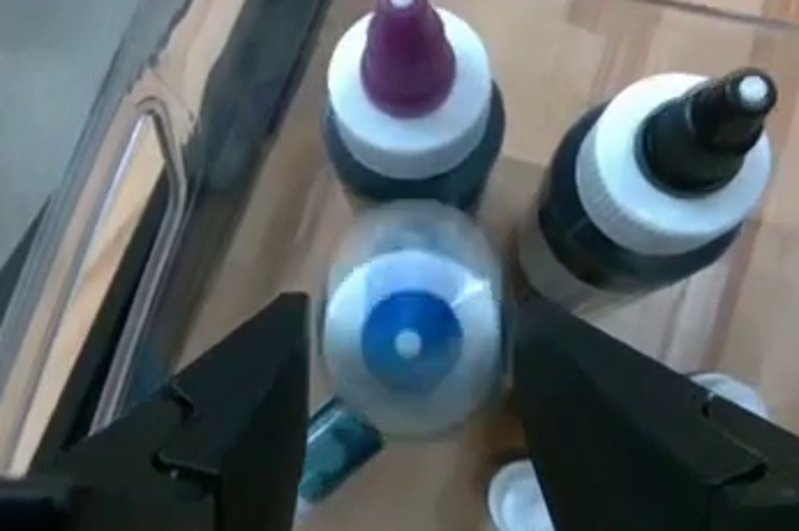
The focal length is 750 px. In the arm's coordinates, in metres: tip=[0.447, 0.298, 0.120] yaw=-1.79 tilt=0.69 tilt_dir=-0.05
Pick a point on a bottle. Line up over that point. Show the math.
Bottle: pixel (412, 118)
Spot straight below the gripper: (428, 336)
Offset right in the picture ≈ -0.002 m
Offset up in the picture ≈ 0.032 m
Picture right, in the arm's axes = (cos(yaw), sin(yaw)) = (cos(-1.79), sin(-1.79)) = (-0.217, -0.976)
Picture up, in the arm's axes = (-sin(yaw), cos(yaw)) = (0.976, -0.217)
Move = offset right × picture right + offset up × picture up = -0.002 × (-0.217, -0.976) + 0.032 × (0.976, -0.217) = (0.032, -0.005) m
Goal = tip + move = (0.447, 0.298) + (0.032, -0.005) = (0.479, 0.293) m
Length of the move = √(0.032² + (-0.005)²) = 0.032 m
Lined up to begin with (within 0.02 m)? 0.032 ≥ 0.02, so no
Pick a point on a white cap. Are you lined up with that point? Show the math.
White cap: pixel (516, 495)
Spot straight below the gripper: (428, 336)
Offset right in the picture ≈ 0.014 m
Offset up in the picture ≈ -0.025 m
Picture right, in the arm's axes = (cos(yaw), sin(yaw)) = (cos(-1.79), sin(-1.79)) = (-0.217, -0.976)
Picture up, in the arm's axes = (-sin(yaw), cos(yaw)) = (0.976, -0.217)
Move = offset right × picture right + offset up × picture up = 0.014 × (-0.217, -0.976) + (-0.025) × (0.976, -0.217) = (-0.027, -0.008) m
Goal = tip + move = (0.447, 0.298) + (-0.027, -0.008) = (0.420, 0.290) m
Length of the move = √((-0.027)² + (-0.008)²) = 0.028 m
Lined up (within 0.02 m)? 0.028 ≥ 0.02, so no
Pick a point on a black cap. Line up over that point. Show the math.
Black cap: pixel (705, 128)
Spot straight below the gripper: (428, 336)
Offset right in the picture ≈ 0.039 m
Offset up in the picture ≈ 0.026 m
Picture right, in the arm's axes = (cos(yaw), sin(yaw)) = (cos(-1.79), sin(-1.79)) = (-0.217, -0.976)
Picture up, in the arm's axes = (-sin(yaw), cos(yaw)) = (0.976, -0.217)
Move = offset right × picture right + offset up × picture up = 0.039 × (-0.217, -0.976) + 0.026 × (0.976, -0.217) = (0.017, -0.044) m
Goal = tip + move = (0.447, 0.298) + (0.017, -0.044) = (0.464, 0.254) m
Length of the move = √(0.017² + (-0.044)²) = 0.047 m
Lined up to begin with (within 0.02 m)? 0.047 ≥ 0.02, so no
